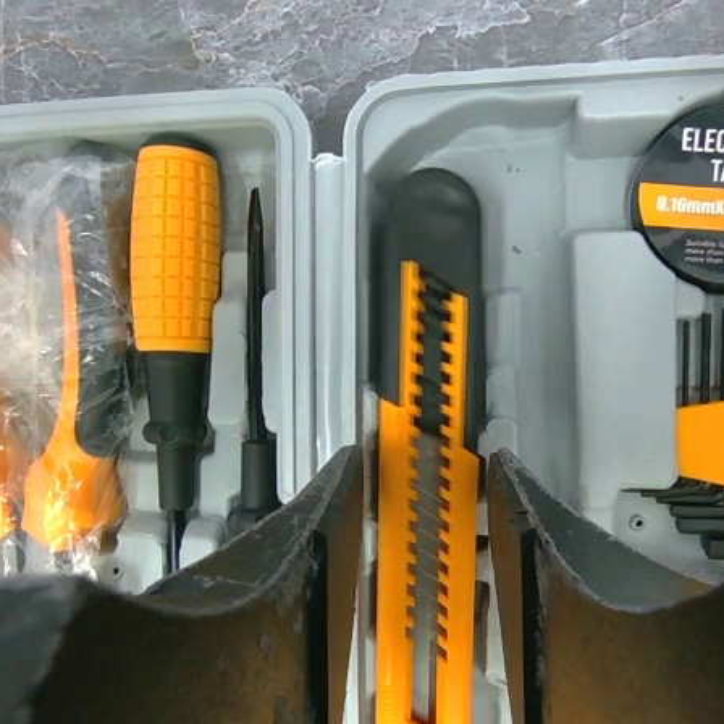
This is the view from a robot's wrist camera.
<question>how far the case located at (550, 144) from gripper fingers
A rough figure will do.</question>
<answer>9 centimeters.</answer>
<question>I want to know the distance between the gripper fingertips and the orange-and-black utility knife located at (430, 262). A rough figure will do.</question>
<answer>5 centimeters.</answer>
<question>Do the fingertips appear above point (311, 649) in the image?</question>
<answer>Yes.</answer>
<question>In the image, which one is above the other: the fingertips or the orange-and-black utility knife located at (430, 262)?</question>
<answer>The orange-and-black utility knife located at (430, 262).</answer>
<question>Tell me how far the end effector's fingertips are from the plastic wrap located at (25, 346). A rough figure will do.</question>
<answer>11 centimeters.</answer>
